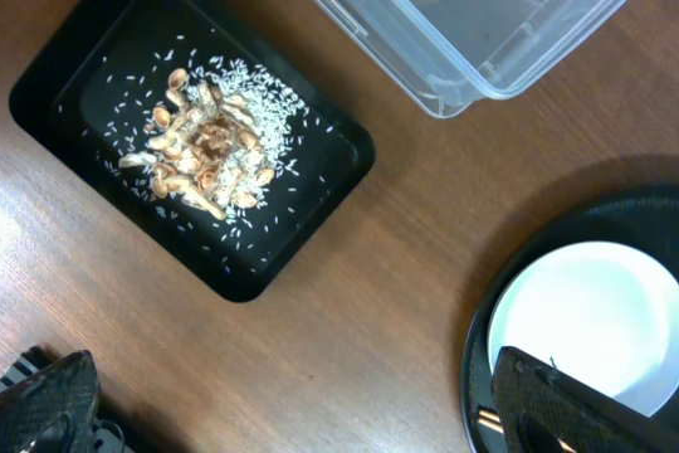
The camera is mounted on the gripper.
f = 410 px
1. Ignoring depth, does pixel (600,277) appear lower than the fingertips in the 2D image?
nope
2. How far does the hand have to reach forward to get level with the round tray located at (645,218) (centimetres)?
27.3 centimetres
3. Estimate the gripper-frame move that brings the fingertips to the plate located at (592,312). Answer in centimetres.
right by 28.0 centimetres; down by 17.0 centimetres; forward by 24.1 centimetres
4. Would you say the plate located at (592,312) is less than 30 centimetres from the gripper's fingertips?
nope
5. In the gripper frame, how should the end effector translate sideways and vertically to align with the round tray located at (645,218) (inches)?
right by 12.7 inches; down by 3.4 inches
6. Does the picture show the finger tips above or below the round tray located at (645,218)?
below
